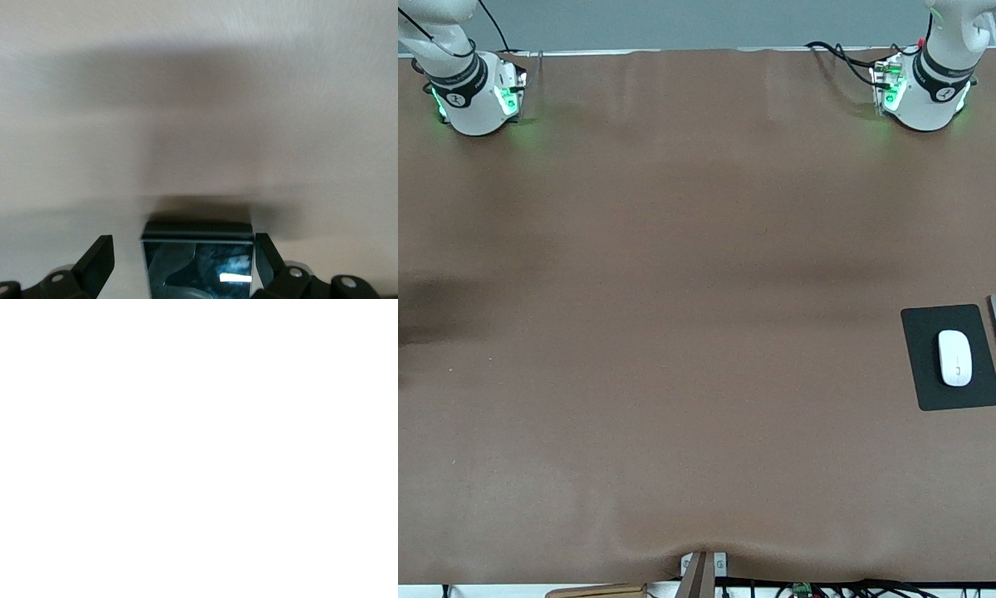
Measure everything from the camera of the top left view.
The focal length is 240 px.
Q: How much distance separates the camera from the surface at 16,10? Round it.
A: Around 12 cm.
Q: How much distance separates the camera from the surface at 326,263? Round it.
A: Around 17 cm.
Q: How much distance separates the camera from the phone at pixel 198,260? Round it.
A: Around 15 cm.
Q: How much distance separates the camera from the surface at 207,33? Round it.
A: Around 12 cm.
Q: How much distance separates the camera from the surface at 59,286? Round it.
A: Around 10 cm.
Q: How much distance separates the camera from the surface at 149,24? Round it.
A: Around 12 cm.
